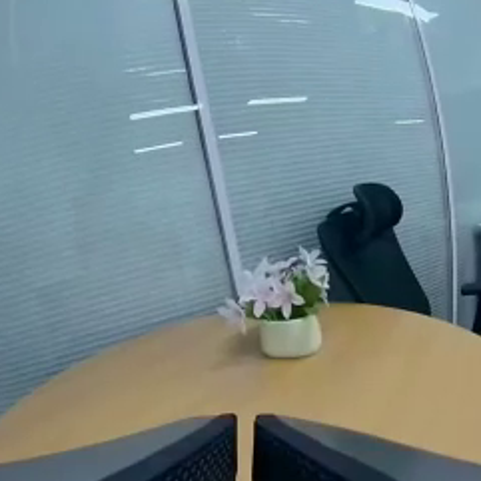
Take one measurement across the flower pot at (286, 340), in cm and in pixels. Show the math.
True size ≈ 11.7 cm
Opposite edges: (260, 341), (319, 334)
Apparent size = sqrt((319 - 260)^2 + (341 - 334)^2) = 59 px
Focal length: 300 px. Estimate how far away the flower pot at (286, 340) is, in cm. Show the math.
Depth = focal length * true size / apparent size = 300 * 11.7 / 59 = 59.5 cm
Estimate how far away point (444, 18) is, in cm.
113.4
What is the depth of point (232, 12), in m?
0.82
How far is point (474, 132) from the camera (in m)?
1.28
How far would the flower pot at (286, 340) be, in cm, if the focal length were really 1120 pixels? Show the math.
Depth = focal length * true size / apparent size = 1120 * 11.7 / 59 = 222.1 cm
